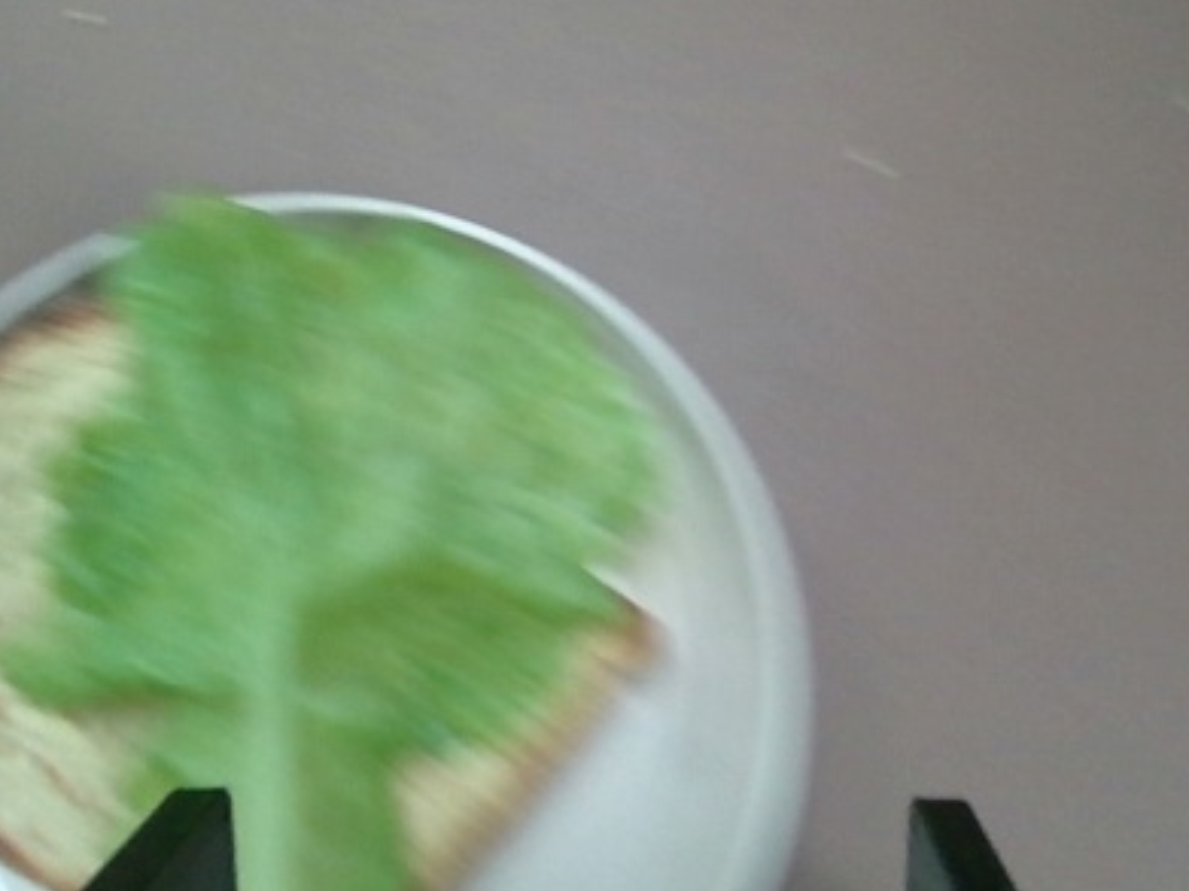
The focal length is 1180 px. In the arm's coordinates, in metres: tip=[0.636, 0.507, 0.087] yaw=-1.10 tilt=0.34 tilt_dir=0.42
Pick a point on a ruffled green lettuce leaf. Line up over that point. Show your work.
Ruffled green lettuce leaf: at (363, 488)
Where the gripper would land: (597, 771)
Error right in the image ~ -0.043 m
Error up in the image ~ 0.055 m
Image right, in the arm's axes = (cos(yaw), sin(yaw)) = (cos(-1.10), sin(-1.10)) = (0.454, -0.891)
Image up, in the arm's axes = (-sin(yaw), cos(yaw)) = (0.891, 0.454)
Move = error right * image right + error up * image up = -0.043 * (0.454, -0.891) + 0.055 * (0.891, 0.454) = (0.029, 0.063) m
Goal = tip + move = (0.636, 0.507) + (0.029, 0.063) = (0.665, 0.570) m
Length of the move = sqrt(0.029**2 + 0.063**2) = 0.069 m
Lined up before the move (within 0.02 m)? 0.069 >= 0.02, so no
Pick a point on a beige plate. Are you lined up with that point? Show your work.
Beige plate: at (682, 849)
Where the gripper would land: (597, 771)
Error right in the image ~ 0.017 m
Error up in the image ~ -0.014 m
Image right, in the arm's axes = (cos(yaw), sin(yaw)) = (cos(-1.10), sin(-1.10)) = (0.454, -0.891)
Image up, in the arm's axes = (-sin(yaw), cos(yaw)) = (0.891, 0.454)
Move = error right * image right + error up * image up = 0.017 * (0.454, -0.891) + (-0.014) * (0.891, 0.454) = (-0.005, -0.022) m
Goal = tip + move = (0.636, 0.507) + (-0.005, -0.022) = (0.631, 0.485) m
Length of the move = sqrt((-0.005)**2 + (-0.022)**2) = 0.023 m
Lined up (within 0.02 m)? 0.023 >= 0.02, so no
